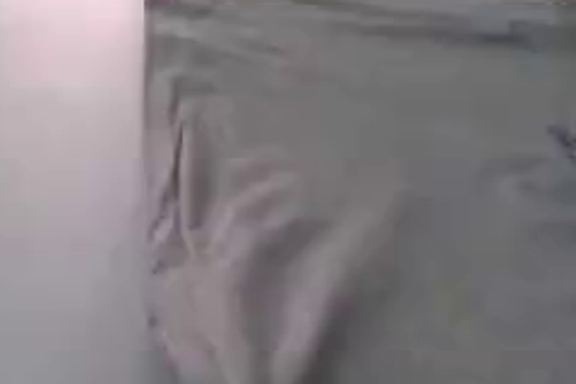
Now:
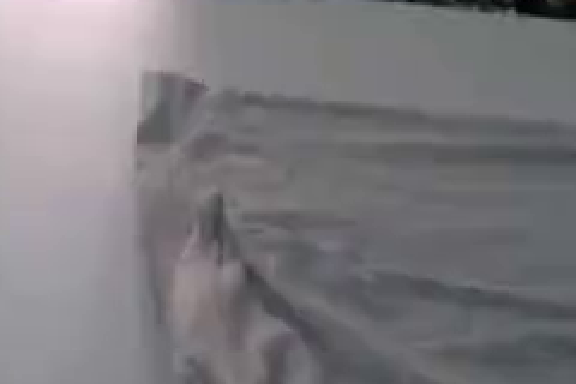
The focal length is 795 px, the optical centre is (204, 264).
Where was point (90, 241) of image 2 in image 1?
[44, 142]
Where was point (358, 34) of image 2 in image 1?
out of view
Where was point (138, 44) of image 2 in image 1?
out of view
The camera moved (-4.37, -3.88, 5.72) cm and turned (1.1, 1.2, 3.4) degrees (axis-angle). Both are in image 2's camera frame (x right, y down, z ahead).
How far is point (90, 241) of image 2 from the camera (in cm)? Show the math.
Match in image 1: (44, 142)
Lens distortion: small
Without the rotation = (44, 142) rotated by (-1.1, -1.2, -3.4) degrees = (21, 167)
Disparity in y = 167 - 241 = -74 px
Pixels from centre = 167 - 264 = -97 px
Depth = (focal length * move down - pixels from centre * move ahead) / disparity = (795 * (-3.88) - (-97) * 5.72) / (-74) = (-3084.6 - (-554.84)) / (-74) = -2529.76 / (-74) = 34.2 cm
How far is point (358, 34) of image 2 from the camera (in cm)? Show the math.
Match in image 1: out of view, so can't triangulate
Estimated depth: about 56.6 cm
